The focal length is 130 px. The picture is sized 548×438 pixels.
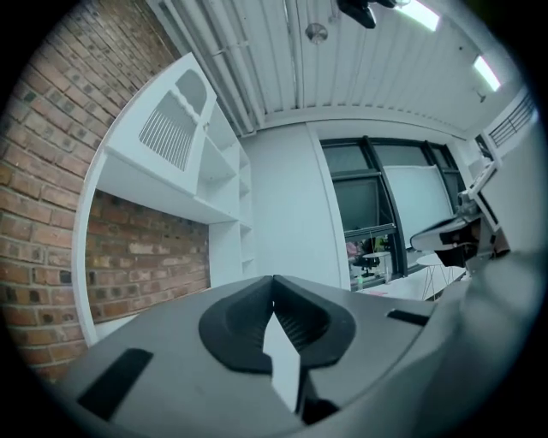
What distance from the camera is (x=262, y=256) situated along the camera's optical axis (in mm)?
1241

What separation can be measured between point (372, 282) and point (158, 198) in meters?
2.032

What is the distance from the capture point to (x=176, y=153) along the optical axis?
33.2 cm

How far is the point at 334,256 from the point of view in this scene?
1.154m

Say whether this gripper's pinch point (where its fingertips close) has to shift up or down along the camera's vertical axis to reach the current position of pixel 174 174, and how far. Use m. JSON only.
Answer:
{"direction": "up", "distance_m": 0.173}

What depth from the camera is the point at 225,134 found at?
81.2 cm

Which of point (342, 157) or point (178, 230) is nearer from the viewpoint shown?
point (178, 230)

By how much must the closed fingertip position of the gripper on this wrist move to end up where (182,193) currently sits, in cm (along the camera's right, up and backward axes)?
(-30.0, 12.6, -26.1)

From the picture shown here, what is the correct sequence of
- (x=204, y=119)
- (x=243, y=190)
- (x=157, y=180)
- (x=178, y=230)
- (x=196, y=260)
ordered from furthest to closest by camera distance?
(x=243, y=190) > (x=196, y=260) > (x=178, y=230) > (x=204, y=119) > (x=157, y=180)

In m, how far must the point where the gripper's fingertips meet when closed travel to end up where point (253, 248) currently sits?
0.923

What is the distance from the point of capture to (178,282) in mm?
559

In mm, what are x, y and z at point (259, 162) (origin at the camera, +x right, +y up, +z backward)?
(-160, 652, -1516)

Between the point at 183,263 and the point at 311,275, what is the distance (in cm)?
105.9

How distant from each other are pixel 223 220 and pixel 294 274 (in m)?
0.845

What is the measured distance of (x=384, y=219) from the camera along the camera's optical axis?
1.503m

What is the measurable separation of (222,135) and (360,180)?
1.814 meters

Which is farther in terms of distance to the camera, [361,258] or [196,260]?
[361,258]

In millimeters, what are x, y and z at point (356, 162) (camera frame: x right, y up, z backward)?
(1341, 841, -1751)

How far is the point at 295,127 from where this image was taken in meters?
1.593

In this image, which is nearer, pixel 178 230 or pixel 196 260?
pixel 178 230

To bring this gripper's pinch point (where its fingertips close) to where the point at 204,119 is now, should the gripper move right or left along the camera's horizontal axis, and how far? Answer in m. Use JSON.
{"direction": "left", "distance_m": 0.301}

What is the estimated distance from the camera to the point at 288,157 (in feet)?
4.851

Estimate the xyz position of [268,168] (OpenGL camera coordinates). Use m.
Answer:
(-0.043, 0.556, -1.474)

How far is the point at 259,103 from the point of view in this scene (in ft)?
4.623

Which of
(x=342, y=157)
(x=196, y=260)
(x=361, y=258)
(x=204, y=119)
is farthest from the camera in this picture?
(x=342, y=157)

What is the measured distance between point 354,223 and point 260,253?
4.168ft

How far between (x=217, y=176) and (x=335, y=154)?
6.080 ft
